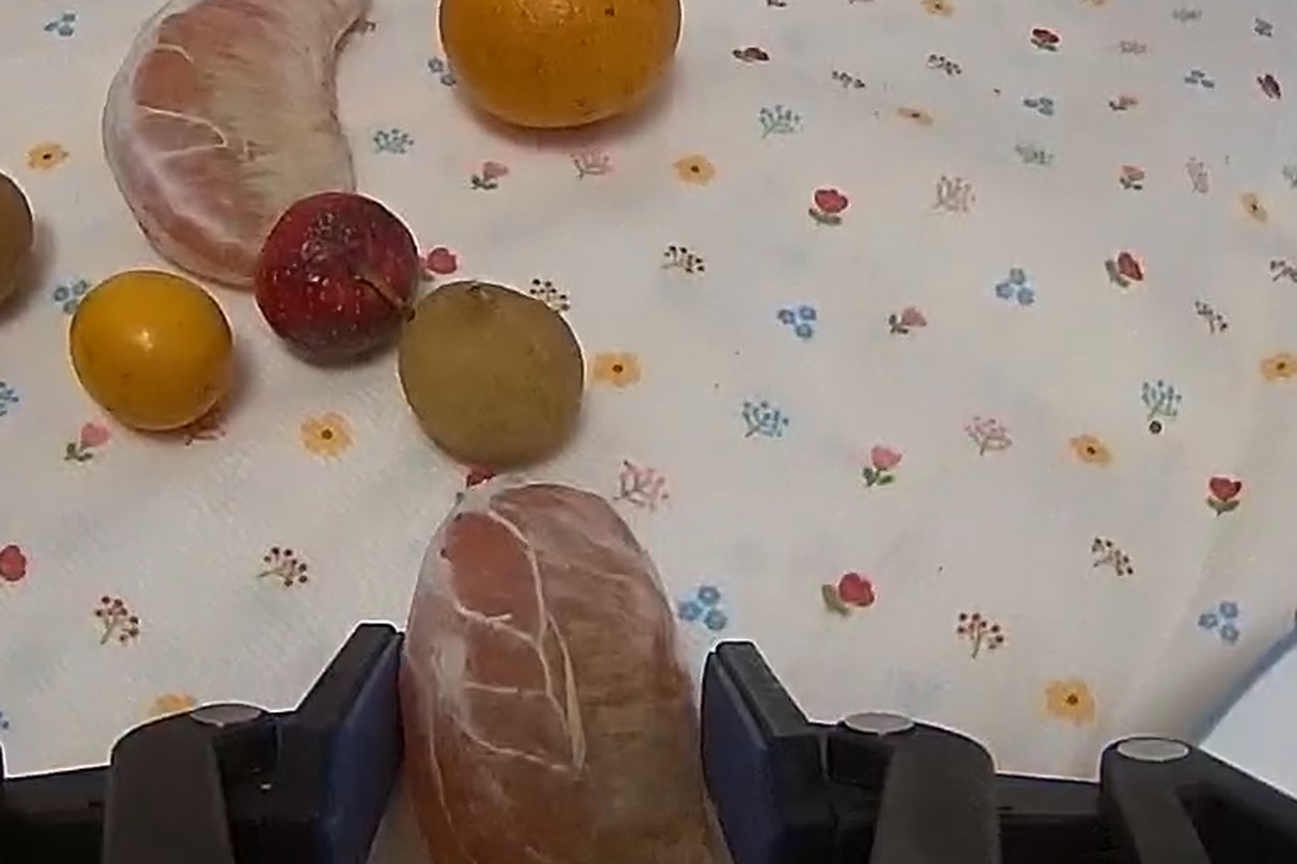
**Question:** Thinking about the actual objects, which is larger, the small citrus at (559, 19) or the red fruit at (341, 264)? Format: JSON
**Answer:** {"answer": "small citrus"}

**Question:** To get the small citrus over to the red fruit at (341, 264), would it have to go right or left in the image? Format: JSON
**Answer:** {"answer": "left"}

**Question:** Compared to the red fruit at (341, 264), is the small citrus down or up on screen? Format: JSON
**Answer:** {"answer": "up"}

